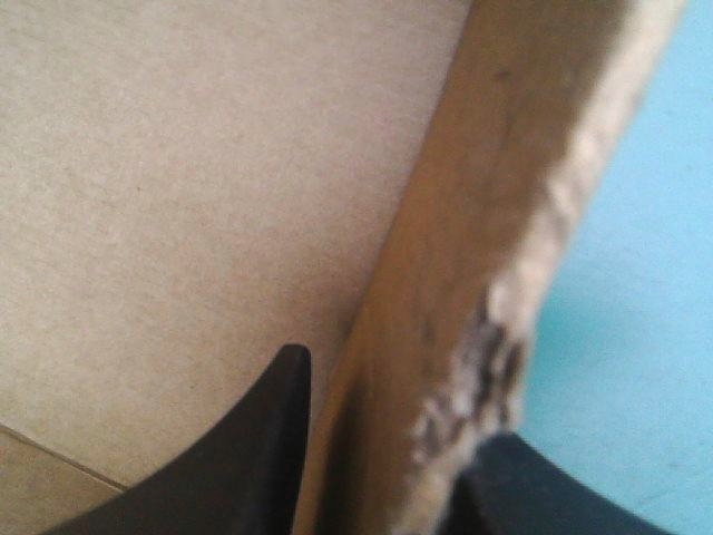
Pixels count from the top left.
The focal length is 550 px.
depth to the spot at <655, 287>: 0.149 metres
spatial distance the spot at <630, 367> to the spot at <618, 396>: 0.009 metres
depth reading for the spot at <269, 388>: 0.097 metres
the spot at <701, 258> range from camera: 0.146 metres
the spot at <618, 396> distance from lens: 0.153 metres
